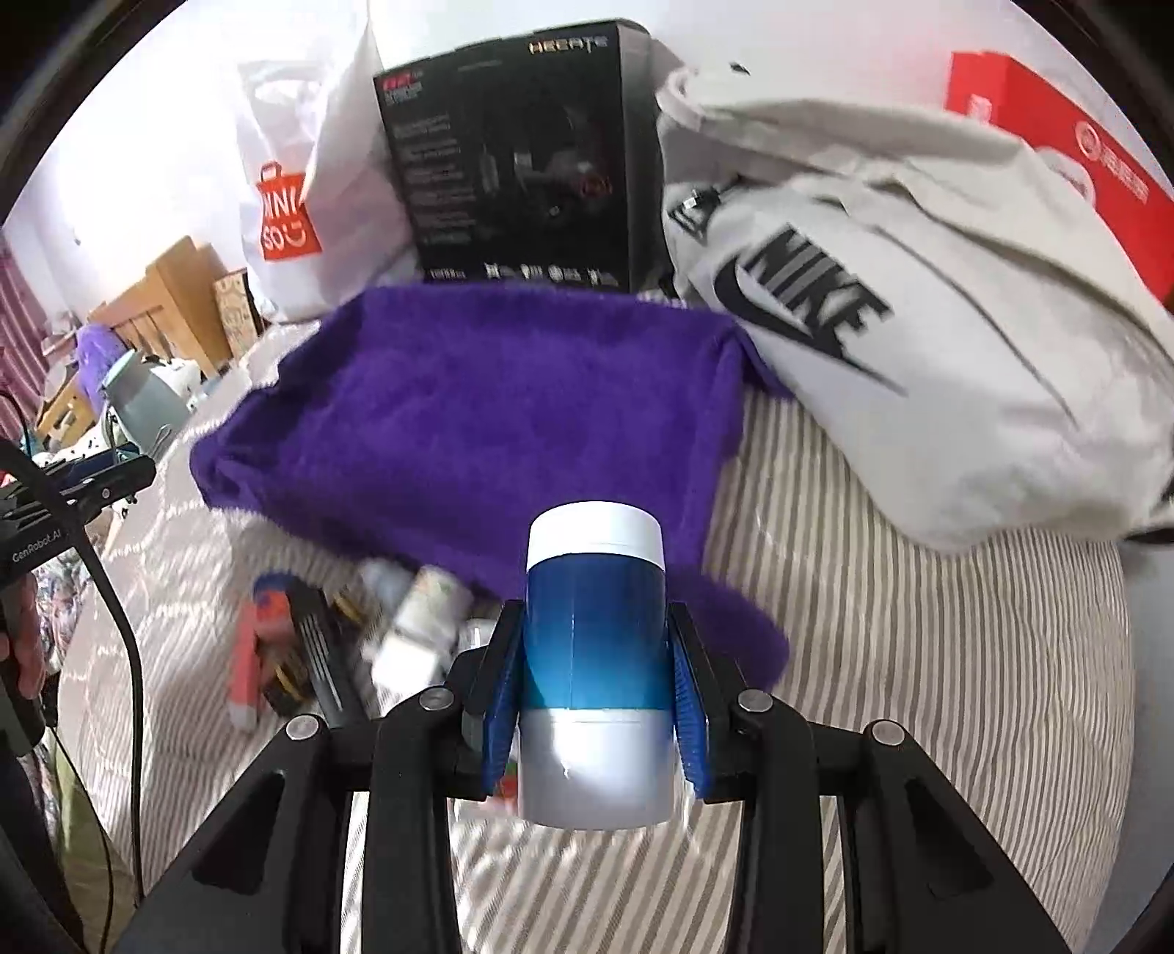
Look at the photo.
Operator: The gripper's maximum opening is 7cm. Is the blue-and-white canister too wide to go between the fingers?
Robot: no
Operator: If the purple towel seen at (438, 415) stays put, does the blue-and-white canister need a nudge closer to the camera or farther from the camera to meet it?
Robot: farther
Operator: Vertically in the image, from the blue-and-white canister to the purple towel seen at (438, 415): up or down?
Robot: up
